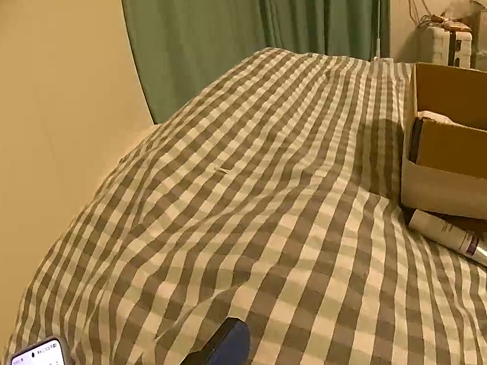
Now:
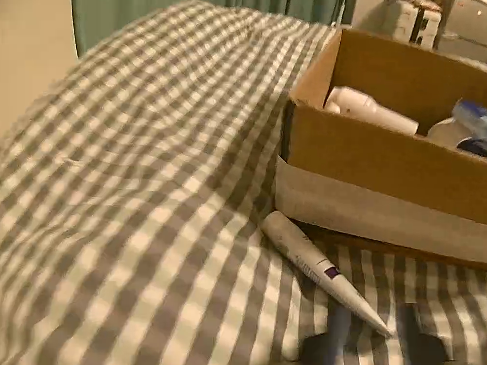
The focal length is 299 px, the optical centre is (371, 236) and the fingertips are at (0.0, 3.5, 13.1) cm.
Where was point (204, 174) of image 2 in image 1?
[346, 176]
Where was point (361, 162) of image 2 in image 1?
[464, 157]
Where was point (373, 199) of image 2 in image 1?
[474, 184]
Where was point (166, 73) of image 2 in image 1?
[279, 106]
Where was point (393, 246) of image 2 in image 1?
out of view
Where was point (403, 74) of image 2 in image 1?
[467, 95]
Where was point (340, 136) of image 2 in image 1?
[450, 139]
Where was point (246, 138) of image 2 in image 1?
[363, 155]
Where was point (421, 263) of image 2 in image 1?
out of view
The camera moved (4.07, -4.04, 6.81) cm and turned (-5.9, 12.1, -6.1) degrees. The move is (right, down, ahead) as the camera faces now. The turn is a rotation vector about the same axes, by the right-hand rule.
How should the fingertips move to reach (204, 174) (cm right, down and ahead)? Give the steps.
Same point in image 1: (346, 176)
Lens distortion: too large to triangulate
Depth ≈ 16.5 cm
Right of the camera ≈ -10.6 cm
Down from the camera ≈ -3.9 cm
Offset = (right, down, depth) - fingertips = (-10.6, -3.9, 16.5) - (0.0, 3.5, 13.1) = (-10.6, -7.4, 3.4) cm
Between the fingers? no
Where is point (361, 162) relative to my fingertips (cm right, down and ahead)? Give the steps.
Same point in image 1: (464, 157)
Lens distortion: too large to triangulate
Depth ≈ 15.9 cm
Right of the camera = (x - centre x) * depth / focal length = (361 - 371) * 15.9 / 299 = -0.5 cm
Down from the camera = (y - centre y) * depth / focal length = (162 - 236) * 15.9 / 299 = -3.9 cm
Offset = (right, down, depth) - fingertips = (-0.5, -3.9, 15.9) - (0.0, 3.5, 13.1) = (-0.5, -7.4, 2.8) cm
Between the fingers? no
